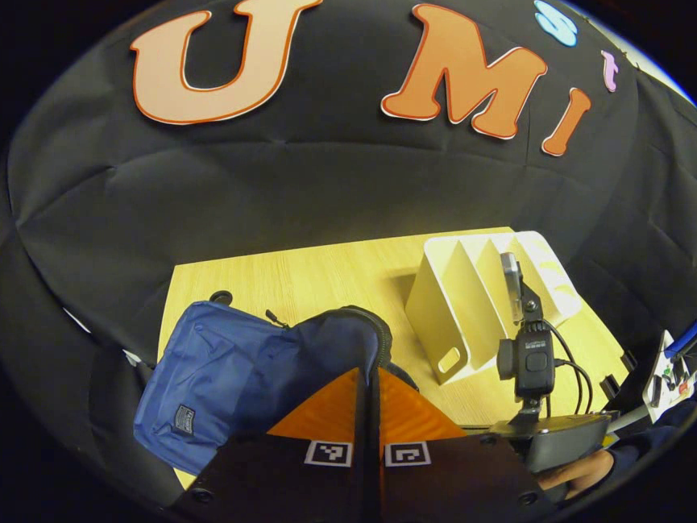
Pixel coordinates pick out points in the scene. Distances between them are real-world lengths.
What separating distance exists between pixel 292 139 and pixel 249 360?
1.342 ft

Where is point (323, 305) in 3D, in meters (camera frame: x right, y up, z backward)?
(-0.053, -0.104, -0.536)

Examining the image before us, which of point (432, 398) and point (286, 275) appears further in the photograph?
point (286, 275)

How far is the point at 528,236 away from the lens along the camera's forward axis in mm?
444

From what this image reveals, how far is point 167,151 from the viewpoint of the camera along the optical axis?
1.087ft

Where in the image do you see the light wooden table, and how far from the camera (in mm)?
(323, 278), 591 mm

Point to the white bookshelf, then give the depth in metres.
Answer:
(468, 309), 0.437 metres

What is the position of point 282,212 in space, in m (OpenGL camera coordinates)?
(-0.144, 0.121, -0.536)

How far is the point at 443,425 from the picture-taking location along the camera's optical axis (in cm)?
7.7

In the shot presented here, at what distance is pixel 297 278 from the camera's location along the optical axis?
1.920 feet

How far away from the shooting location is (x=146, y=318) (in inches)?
21.00

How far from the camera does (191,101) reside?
27.4 cm

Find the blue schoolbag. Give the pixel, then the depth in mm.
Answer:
(218,375), 302 mm

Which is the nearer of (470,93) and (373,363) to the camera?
(373,363)

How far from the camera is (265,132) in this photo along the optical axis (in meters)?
0.370

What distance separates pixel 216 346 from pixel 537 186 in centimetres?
95.7

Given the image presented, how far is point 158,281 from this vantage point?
53.8 centimetres

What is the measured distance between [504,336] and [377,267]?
0.360 metres

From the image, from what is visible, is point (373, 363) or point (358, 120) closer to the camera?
point (373, 363)

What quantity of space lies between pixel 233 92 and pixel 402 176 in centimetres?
38.8
